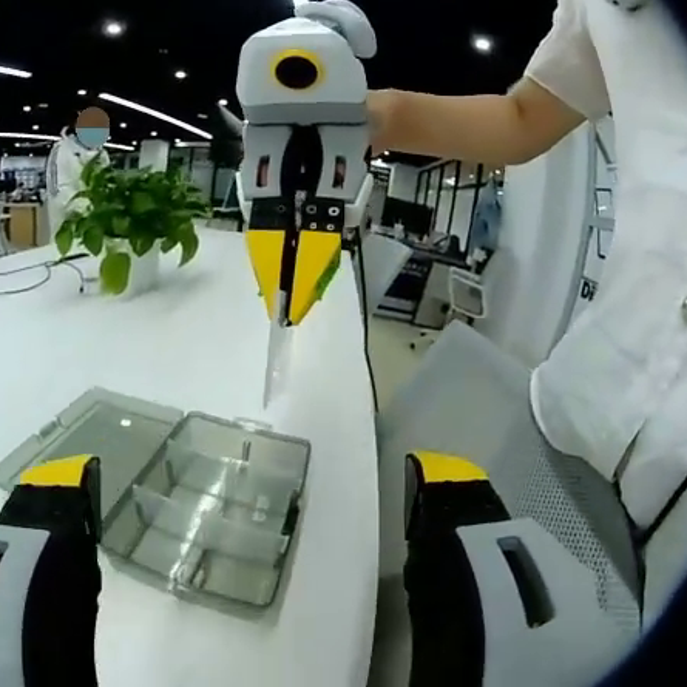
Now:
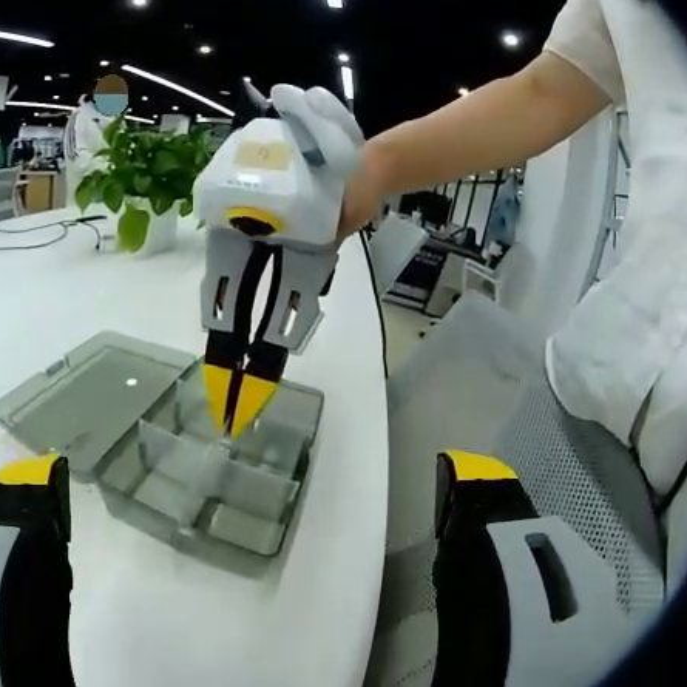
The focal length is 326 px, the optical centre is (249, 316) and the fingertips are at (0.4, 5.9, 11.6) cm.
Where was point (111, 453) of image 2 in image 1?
[109, 517]
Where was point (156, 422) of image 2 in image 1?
[148, 484]
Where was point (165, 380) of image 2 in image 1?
[156, 439]
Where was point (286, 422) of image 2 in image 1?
[275, 472]
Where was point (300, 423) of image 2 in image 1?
[288, 473]
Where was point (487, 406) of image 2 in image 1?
[473, 437]
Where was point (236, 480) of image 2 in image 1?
[231, 531]
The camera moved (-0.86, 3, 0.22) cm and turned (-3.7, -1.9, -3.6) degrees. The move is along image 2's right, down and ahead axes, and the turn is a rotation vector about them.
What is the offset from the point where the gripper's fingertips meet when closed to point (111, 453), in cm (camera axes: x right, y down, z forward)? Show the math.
In image 1: (109, 517)
Lens distortion: too large to triangulate
Depth ~ 18.3 cm
Right of the camera ~ -8.8 cm
Down from the camera ~ 8.8 cm
Offset = (right, down, depth) - fingertips = (-8.8, 8.8, 18.3) - (0.4, 5.9, 11.6) = (-9.2, 2.9, 6.7) cm
Is that point where the fingertips would close? no
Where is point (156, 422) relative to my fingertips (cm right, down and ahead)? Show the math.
In image 1: (148, 484)
Lens distortion: too large to triangulate
Depth ~ 23.2 cm
Right of the camera ~ -7.1 cm
Down from the camera ~ 8.1 cm
Offset = (right, down, depth) - fingertips = (-7.1, 8.1, 23.2) - (0.4, 5.9, 11.6) = (-7.5, 2.2, 11.6) cm
Is that point where the fingertips would close? no
